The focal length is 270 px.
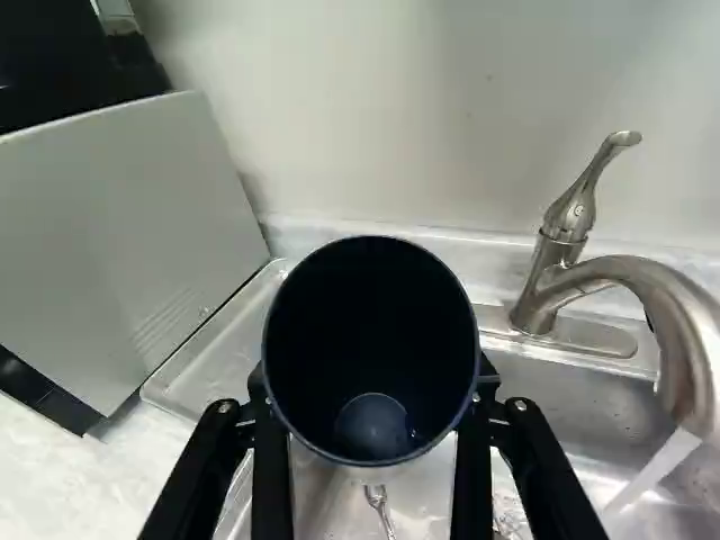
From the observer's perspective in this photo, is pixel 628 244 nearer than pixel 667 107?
No

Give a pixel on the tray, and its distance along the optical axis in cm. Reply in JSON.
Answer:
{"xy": [209, 361], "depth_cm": 40.9}

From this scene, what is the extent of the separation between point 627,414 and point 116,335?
66.7 centimetres

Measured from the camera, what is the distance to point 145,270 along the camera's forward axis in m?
0.346

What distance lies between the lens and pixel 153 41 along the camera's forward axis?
0.416 metres

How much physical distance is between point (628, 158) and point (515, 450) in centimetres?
39.8

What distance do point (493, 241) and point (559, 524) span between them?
395 mm

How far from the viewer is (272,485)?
8.9 centimetres

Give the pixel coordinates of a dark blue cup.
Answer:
[370,394]

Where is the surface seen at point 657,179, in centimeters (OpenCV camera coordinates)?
(35.8, -12.6, 32.4)

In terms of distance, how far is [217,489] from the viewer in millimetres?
101

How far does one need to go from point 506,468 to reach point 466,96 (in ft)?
1.840

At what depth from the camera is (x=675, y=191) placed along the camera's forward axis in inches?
12.79

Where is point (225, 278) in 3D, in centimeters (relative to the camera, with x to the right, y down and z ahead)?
(-24.8, -0.4, 46.1)

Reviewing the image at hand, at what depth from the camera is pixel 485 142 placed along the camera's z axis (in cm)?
36.1

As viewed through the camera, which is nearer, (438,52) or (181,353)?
(438,52)

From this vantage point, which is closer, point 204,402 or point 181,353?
point 204,402

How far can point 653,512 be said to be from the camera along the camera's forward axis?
36.1 centimetres

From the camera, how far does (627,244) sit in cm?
37.6
